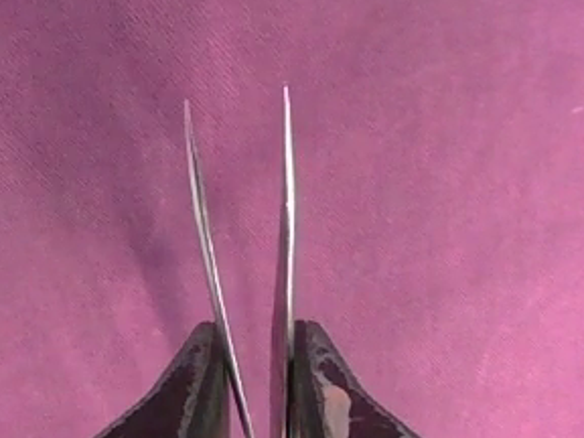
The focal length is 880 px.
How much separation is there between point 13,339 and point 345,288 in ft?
0.225

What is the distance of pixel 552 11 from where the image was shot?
15.3 cm

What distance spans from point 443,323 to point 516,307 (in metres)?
0.017

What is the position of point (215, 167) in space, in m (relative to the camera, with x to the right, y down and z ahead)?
(-0.014, -0.009, 0.159)

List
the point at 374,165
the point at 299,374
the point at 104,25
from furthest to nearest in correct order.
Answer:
1. the point at 374,165
2. the point at 104,25
3. the point at 299,374

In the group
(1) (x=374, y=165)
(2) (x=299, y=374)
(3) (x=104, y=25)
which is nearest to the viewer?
(2) (x=299, y=374)

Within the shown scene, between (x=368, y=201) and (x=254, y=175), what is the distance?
0.078 feet

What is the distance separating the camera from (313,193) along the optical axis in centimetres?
16.7

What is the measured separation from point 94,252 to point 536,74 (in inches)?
3.47

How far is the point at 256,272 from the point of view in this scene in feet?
0.578

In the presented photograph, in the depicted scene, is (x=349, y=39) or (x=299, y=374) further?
(x=349, y=39)

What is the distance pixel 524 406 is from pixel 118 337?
4.09 inches

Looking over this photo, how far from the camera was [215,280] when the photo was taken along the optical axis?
0.570 feet

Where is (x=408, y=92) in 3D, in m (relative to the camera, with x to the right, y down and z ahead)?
(0.021, -0.023, 0.157)

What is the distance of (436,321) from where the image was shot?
19.4 centimetres

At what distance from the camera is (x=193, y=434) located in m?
0.093

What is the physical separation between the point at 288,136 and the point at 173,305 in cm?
4.4

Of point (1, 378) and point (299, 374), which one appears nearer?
point (299, 374)

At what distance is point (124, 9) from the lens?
13.8cm

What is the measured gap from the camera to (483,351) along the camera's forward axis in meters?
0.203

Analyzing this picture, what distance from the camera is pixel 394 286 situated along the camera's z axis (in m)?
0.186

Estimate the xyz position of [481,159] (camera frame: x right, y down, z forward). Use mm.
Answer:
(36, -11, 169)
